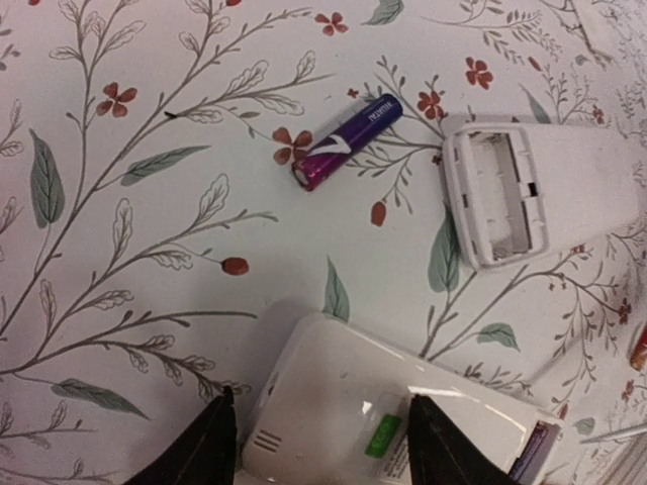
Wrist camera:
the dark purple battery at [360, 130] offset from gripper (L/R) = Right: 1.2 cm.
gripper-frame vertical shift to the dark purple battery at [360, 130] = Up: 7.3 cm.
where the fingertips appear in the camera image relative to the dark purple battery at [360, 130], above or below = Below.
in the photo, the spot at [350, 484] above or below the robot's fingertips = Below.
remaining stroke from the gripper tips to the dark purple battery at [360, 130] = 4.6 cm.
